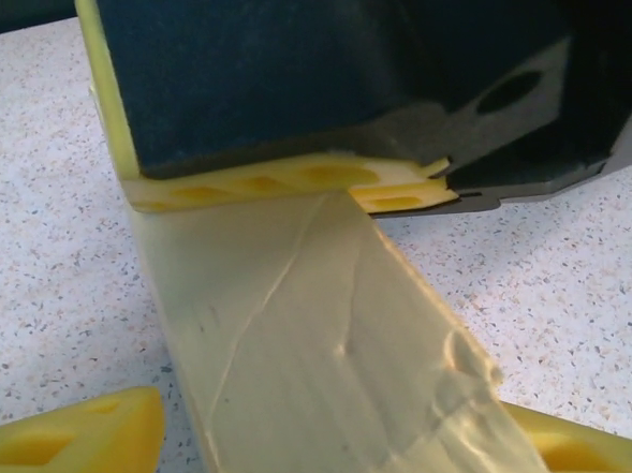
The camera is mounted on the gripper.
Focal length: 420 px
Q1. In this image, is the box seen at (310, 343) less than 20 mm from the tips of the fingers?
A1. No.

